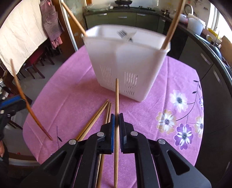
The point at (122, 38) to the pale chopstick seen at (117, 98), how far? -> It's about 119 mm.
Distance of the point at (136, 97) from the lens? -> Around 212 mm.
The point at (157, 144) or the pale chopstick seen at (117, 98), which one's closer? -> Should be the point at (157, 144).
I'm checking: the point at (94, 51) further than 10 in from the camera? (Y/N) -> N
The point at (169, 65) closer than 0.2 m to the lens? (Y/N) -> N
